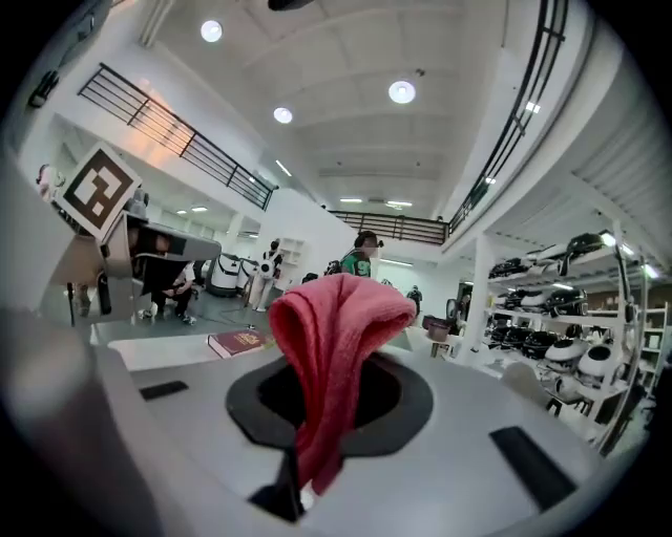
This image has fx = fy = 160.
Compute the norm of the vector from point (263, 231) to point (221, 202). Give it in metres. 1.567 m.
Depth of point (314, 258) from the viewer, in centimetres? 400.9 cm.
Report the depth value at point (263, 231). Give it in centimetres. 485.3 cm.
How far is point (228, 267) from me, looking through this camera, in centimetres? 350.2 cm.
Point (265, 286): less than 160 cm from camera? No.
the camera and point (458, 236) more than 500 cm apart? No.
